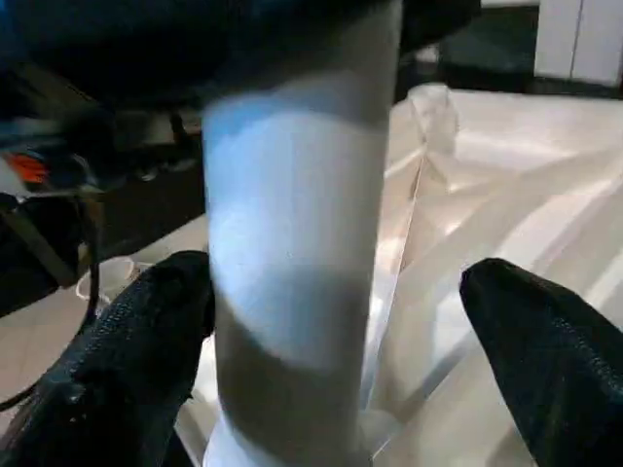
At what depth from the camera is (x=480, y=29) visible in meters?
0.815

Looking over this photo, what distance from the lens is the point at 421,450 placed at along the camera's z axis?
0.192 meters

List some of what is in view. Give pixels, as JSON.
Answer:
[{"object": "leg", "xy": [291, 243]}]
